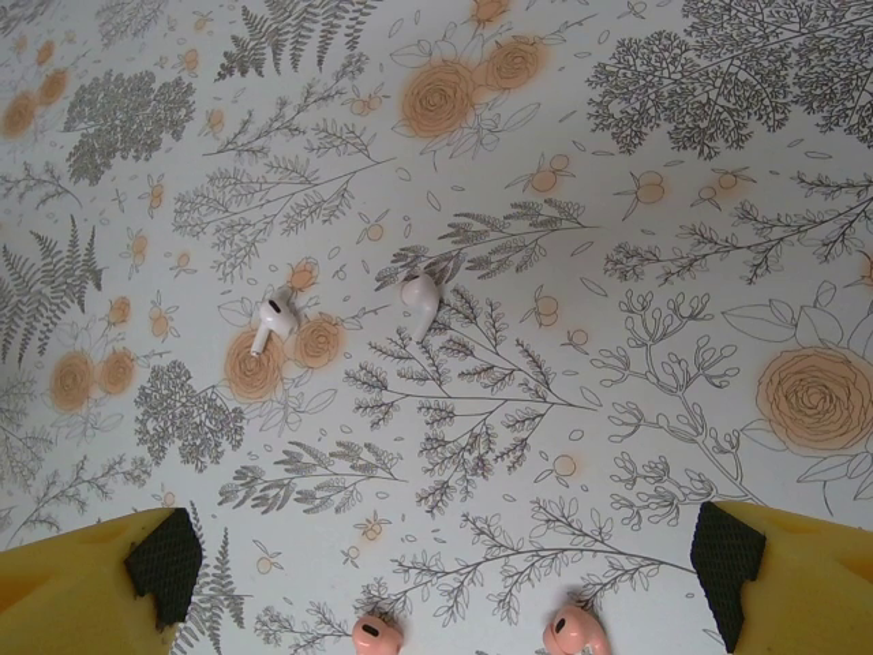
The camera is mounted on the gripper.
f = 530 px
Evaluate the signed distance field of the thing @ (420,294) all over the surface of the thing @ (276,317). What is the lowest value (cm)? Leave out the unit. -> 6
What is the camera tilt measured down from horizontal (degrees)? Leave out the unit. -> 66
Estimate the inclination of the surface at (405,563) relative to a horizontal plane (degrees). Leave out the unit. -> 0
